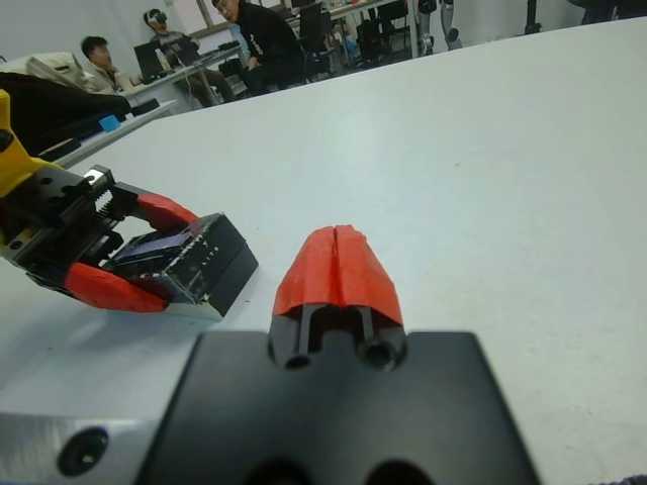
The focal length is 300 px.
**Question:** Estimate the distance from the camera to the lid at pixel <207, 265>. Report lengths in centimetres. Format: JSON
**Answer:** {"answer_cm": 17.4}

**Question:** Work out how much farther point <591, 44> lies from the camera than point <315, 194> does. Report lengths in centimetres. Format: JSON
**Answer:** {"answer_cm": 10.7}

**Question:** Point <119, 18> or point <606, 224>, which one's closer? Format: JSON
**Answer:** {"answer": "point <606, 224>"}

